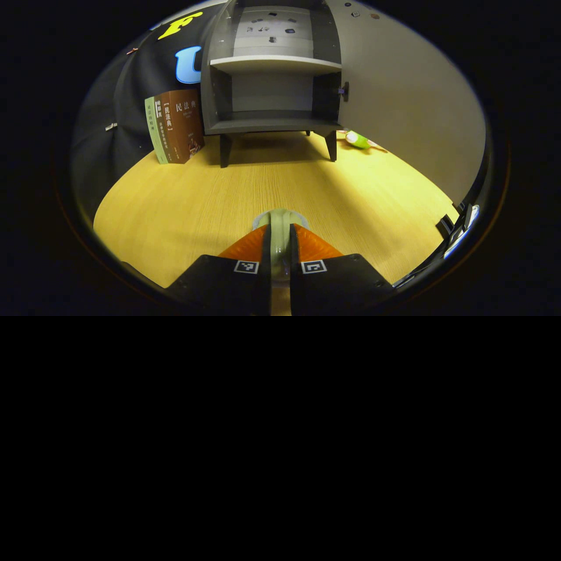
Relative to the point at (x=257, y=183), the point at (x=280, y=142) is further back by 217 millimeters.
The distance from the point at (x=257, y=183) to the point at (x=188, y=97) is 409 millimeters.
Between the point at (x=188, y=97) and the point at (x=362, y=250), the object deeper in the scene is the point at (x=188, y=97).
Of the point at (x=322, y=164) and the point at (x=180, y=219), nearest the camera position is the point at (x=180, y=219).
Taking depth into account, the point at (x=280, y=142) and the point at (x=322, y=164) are 207 millimeters apart.
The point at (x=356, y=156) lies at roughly 436 millimeters from the camera.
